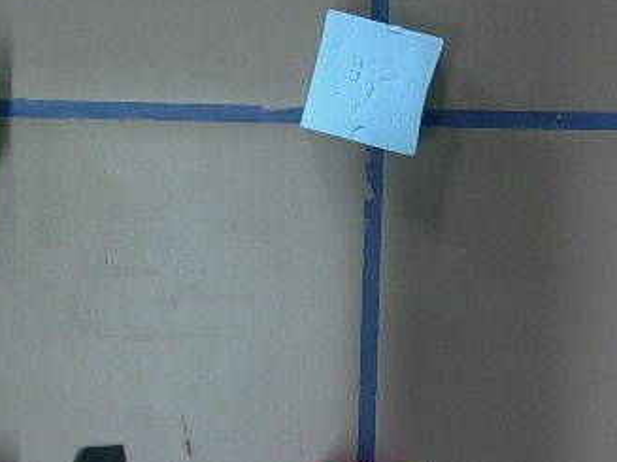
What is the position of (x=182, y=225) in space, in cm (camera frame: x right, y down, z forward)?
(-7.2, -0.3, 49.9)

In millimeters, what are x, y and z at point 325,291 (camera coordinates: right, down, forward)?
(10, 34, 502)

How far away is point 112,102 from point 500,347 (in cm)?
25.9

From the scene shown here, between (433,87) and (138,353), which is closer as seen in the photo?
(433,87)

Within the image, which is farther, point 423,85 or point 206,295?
point 206,295

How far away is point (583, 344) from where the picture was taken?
0.50 metres

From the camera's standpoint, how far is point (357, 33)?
42.1 cm

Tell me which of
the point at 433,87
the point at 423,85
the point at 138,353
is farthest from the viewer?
the point at 138,353

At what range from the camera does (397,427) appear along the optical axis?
0.51m

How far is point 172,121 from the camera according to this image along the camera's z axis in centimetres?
48.9

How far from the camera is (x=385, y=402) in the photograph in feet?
1.68

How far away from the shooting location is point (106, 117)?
49.0 cm

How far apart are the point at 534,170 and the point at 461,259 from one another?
0.211 ft

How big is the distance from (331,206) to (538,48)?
0.475 feet

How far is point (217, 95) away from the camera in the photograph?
0.49 m

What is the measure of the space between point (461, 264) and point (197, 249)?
15.0 centimetres

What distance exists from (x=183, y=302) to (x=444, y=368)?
153 millimetres

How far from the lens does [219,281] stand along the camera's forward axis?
0.50 m

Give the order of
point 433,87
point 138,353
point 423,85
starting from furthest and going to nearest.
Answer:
point 138,353 → point 433,87 → point 423,85

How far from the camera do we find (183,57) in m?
0.48

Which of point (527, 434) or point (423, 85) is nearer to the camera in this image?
point (423, 85)

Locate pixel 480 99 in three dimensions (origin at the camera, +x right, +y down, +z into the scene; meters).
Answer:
(0.095, -0.073, 0.480)

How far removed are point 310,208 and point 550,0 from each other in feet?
0.58
